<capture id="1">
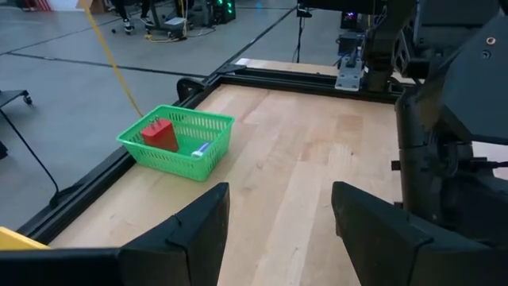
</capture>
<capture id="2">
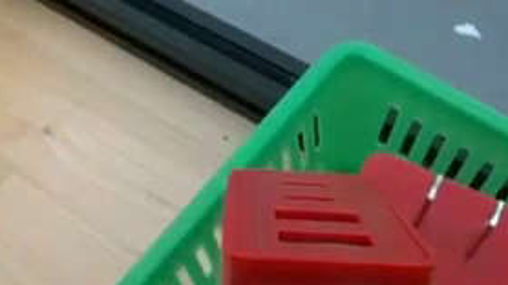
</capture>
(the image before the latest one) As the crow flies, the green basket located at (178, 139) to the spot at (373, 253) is 44 cm.
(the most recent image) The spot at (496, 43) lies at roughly 122 cm from the camera.
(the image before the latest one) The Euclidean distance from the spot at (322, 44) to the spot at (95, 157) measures 291 cm.
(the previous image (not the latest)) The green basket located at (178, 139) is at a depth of 47 cm.
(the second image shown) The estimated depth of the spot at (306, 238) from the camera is 8 cm.
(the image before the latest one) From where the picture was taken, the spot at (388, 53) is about 49 cm away.
